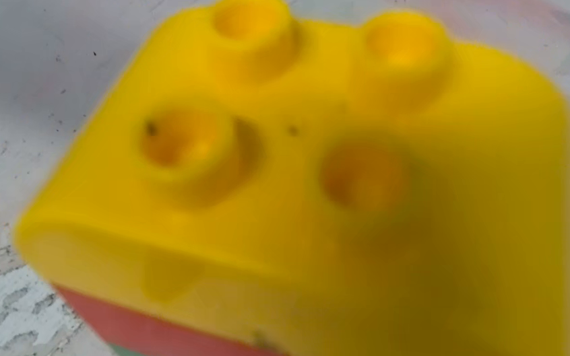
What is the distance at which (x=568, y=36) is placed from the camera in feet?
1.038

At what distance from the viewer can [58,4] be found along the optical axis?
0.375 meters

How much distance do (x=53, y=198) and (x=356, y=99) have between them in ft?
0.110

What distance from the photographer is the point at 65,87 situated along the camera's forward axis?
30.6cm

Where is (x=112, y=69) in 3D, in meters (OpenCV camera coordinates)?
(-0.116, -0.066, 0.317)

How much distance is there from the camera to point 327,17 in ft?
1.141

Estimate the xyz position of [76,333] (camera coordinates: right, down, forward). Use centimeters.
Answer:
(-9.2, 6.5, 19.6)

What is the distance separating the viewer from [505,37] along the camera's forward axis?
1.050ft

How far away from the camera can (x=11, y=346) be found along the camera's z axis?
0.194 m

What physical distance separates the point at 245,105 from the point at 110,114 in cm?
1.5

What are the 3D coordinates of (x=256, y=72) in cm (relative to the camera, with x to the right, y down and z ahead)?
(-0.3, -1.1, 5.3)

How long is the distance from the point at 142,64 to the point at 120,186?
0.017m

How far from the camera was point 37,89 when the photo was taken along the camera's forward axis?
30.6 centimetres

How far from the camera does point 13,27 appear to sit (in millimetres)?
356

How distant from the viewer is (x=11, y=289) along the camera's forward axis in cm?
21.2
